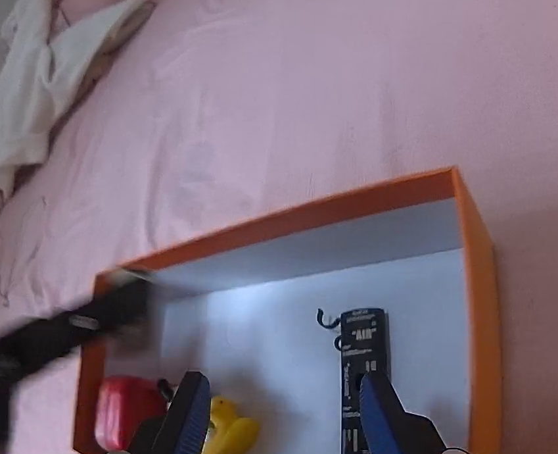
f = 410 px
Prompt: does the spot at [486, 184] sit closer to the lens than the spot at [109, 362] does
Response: yep

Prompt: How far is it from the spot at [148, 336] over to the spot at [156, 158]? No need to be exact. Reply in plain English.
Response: Somewhere around 212 mm.

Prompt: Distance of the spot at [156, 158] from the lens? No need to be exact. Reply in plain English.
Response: That's 418 mm.

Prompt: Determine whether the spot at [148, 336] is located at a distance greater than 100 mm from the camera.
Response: yep

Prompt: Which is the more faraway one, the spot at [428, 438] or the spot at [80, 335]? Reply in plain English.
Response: The spot at [80, 335] is more distant.

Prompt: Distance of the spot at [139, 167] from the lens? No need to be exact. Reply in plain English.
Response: Around 437 mm.

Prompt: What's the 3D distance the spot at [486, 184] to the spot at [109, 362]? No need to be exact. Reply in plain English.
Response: It comes to 254 mm.

